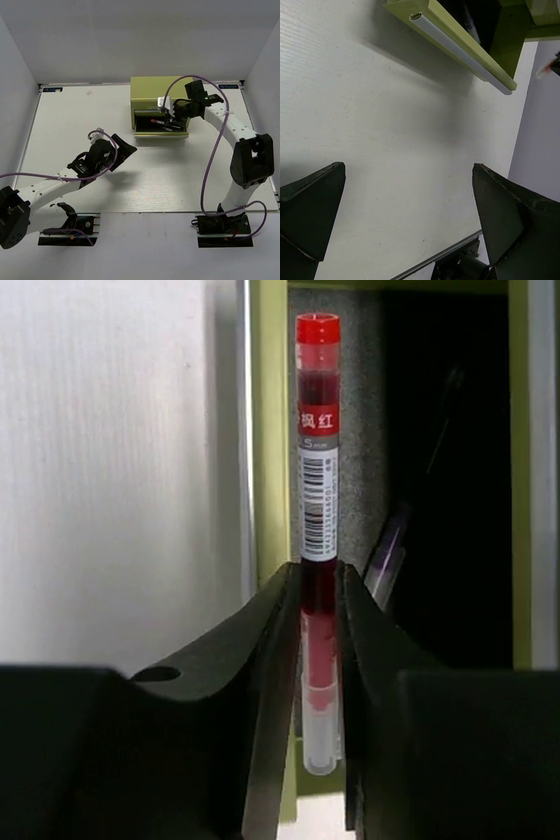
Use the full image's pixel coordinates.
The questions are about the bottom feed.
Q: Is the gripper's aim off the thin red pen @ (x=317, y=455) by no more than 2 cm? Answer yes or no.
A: no
